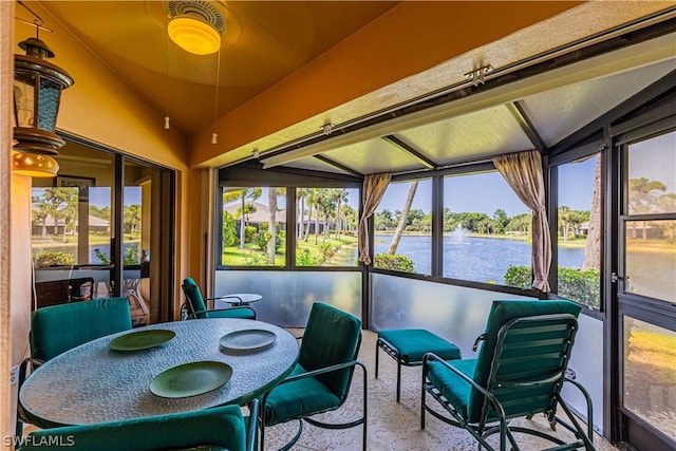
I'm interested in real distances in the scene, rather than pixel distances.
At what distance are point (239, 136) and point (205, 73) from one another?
2.27 ft

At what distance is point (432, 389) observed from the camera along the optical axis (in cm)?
218

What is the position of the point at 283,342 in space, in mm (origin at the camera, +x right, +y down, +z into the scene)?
(-342, 737, 1898)

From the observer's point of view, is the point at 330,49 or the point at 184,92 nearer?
the point at 330,49

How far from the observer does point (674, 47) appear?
1340 mm

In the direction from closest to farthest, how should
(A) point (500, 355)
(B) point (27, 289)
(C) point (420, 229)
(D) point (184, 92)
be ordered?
(A) point (500, 355) < (B) point (27, 289) < (D) point (184, 92) < (C) point (420, 229)

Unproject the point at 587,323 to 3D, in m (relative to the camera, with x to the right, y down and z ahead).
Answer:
(2.01, 0.79, 2.42)

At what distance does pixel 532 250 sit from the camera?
113 inches

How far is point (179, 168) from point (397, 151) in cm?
279

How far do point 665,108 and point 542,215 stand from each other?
4.04 ft

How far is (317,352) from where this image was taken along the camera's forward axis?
2.08m

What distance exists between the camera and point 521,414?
178 cm

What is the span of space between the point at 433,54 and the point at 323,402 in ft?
6.49

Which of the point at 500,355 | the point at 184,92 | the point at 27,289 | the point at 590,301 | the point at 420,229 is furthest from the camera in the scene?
the point at 420,229

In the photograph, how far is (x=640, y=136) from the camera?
6.35 feet

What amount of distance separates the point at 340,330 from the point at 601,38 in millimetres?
1949

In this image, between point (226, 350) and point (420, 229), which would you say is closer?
point (226, 350)

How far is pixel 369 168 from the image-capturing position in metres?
4.17

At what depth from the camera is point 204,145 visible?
381 cm

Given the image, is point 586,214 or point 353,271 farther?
point 353,271

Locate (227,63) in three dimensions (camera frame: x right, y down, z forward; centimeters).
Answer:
(-88, -128, 240)

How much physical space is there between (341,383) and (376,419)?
832 mm

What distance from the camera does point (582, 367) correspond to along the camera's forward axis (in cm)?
247
